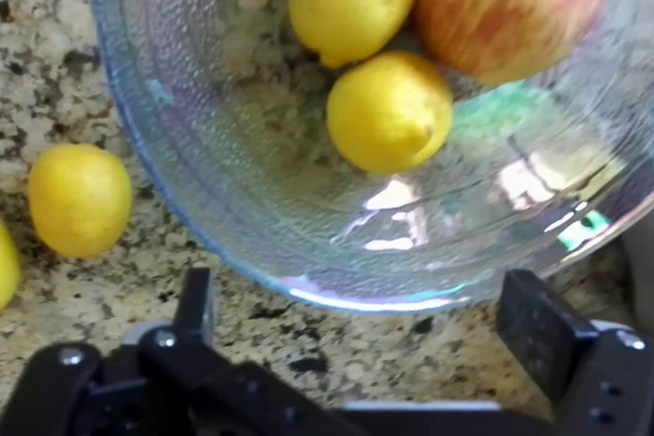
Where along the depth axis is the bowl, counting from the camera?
30.9 cm

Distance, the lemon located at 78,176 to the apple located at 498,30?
20.8 cm

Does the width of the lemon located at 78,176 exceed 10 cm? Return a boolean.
False

